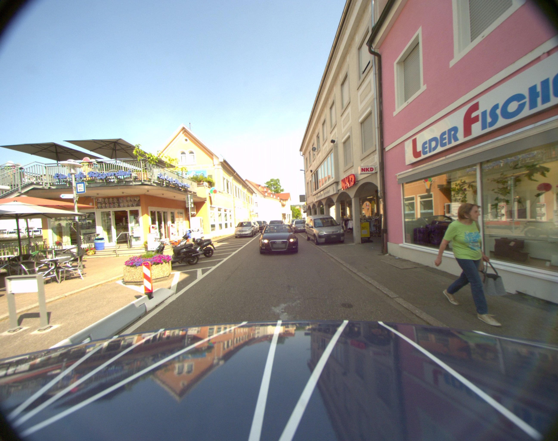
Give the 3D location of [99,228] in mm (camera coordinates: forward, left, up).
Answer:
(11247, 10363, -330)

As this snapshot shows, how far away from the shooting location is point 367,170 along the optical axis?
7.73 metres

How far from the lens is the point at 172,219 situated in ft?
51.6

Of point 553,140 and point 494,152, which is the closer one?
point 553,140

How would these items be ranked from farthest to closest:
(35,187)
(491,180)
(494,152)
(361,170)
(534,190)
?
(35,187) > (361,170) > (491,180) > (534,190) > (494,152)

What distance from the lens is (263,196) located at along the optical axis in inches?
2324

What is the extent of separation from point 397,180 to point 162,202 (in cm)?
1331

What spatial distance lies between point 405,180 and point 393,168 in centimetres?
95

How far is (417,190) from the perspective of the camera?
6.31 m

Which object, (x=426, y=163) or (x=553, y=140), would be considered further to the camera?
(x=426, y=163)

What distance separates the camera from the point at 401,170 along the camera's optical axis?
249 inches

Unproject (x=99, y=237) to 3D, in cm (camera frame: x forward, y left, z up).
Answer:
(1125, 1035, -86)

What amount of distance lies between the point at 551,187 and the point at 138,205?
1511 centimetres

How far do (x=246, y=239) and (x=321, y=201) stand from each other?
25.4 feet

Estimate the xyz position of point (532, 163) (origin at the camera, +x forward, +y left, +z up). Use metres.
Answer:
(3.90, -5.04, 1.17)

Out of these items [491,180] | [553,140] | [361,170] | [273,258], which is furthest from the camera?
[273,258]

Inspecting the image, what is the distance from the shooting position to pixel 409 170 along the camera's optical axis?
5.85m

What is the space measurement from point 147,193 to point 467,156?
1284cm

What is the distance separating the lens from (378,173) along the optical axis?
7.42 meters

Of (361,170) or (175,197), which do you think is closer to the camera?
(361,170)

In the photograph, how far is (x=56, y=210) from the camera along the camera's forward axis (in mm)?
9475

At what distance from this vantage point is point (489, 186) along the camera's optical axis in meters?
4.03

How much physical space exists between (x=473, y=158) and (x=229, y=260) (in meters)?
8.30
